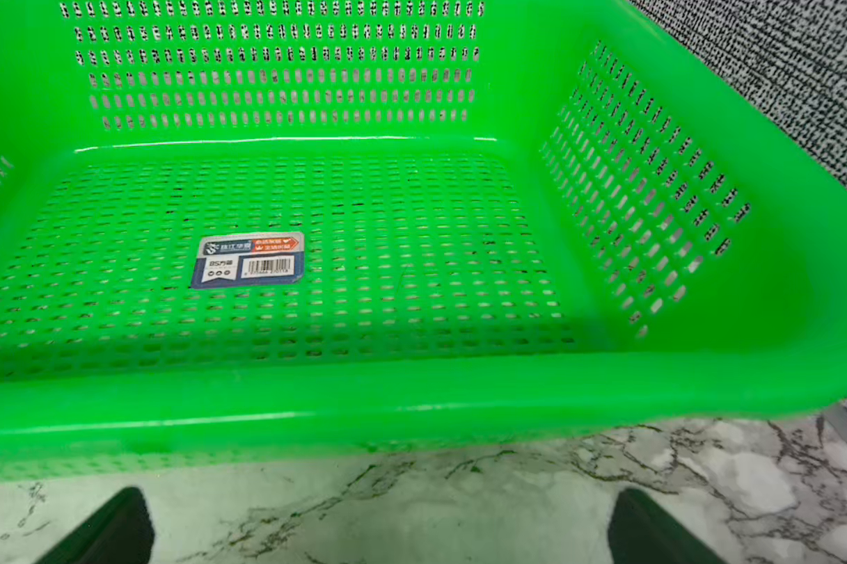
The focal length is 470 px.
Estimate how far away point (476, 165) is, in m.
0.307
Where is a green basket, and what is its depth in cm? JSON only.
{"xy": [583, 256], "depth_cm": 24.7}
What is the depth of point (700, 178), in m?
0.181
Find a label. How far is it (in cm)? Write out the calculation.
Position in the image: (245, 259)
Edge pixels: (195, 262), (303, 256)
Size in the image = √((303 - 195)² + (262 - 256)²) = 108 px
Real size ≈ 5.6 cm
Distance = focal length · real size / size in the image = 470 · 5.6 / 108 = 24.4 cm
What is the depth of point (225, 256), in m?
0.248
